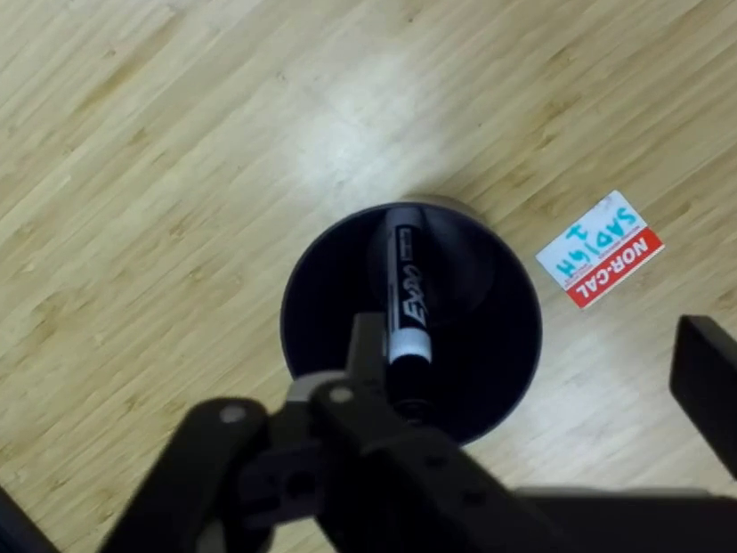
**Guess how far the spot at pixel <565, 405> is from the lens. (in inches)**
That's 13.4 in.

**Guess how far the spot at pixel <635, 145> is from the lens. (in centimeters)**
The camera is 30.2 cm from the spot at pixel <635, 145>.

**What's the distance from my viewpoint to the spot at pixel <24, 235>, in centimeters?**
The depth is 36.1 cm.

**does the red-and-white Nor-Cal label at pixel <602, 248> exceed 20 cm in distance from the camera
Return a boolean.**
true

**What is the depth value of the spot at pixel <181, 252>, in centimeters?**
Looks like 34.9 cm.

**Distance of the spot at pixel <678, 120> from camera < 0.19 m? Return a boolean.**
false

